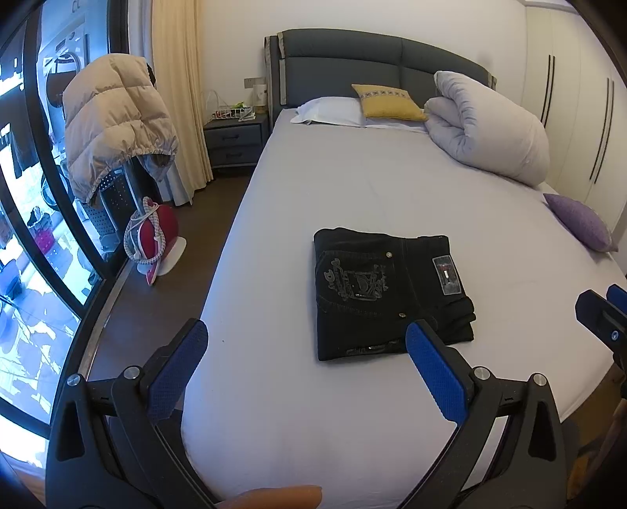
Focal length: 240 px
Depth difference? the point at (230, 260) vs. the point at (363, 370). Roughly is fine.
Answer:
173 millimeters
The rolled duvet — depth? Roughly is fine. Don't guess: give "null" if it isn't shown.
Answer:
775 millimeters
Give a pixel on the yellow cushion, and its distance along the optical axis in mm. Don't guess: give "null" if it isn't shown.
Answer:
(387, 102), 1338 millimeters
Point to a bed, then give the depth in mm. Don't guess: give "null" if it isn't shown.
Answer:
(352, 195), 685 millimeters
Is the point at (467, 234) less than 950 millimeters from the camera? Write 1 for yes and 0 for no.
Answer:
1
